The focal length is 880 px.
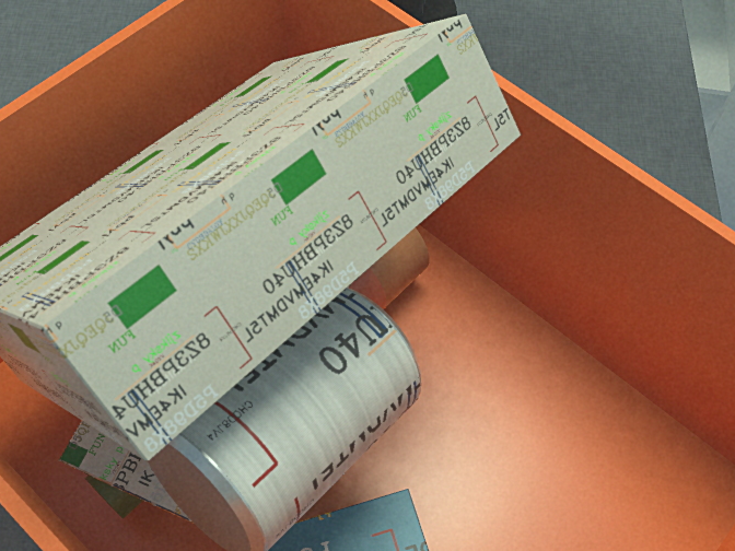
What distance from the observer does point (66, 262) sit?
33.7 centimetres

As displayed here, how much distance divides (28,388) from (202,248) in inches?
11.10

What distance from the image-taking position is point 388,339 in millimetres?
391

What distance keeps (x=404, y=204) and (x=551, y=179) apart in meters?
0.135

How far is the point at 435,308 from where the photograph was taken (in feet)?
1.863

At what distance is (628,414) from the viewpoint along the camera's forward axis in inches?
20.95

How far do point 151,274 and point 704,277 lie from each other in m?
0.270

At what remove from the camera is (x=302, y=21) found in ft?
1.760

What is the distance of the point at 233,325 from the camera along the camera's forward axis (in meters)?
0.318

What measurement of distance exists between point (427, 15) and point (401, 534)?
384 millimetres

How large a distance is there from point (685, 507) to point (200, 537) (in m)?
0.277

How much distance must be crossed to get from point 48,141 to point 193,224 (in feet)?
0.632

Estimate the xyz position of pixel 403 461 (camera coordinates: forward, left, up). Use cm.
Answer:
(51.6, -2.1, -10.9)

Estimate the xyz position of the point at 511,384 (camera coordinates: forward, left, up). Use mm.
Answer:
(542, -89, -67)

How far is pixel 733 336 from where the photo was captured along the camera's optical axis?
17.33 inches

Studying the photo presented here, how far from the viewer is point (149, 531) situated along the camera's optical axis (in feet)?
1.623

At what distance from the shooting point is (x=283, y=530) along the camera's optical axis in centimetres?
36.7

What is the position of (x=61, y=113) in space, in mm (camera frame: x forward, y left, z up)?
(455, 156, 83)
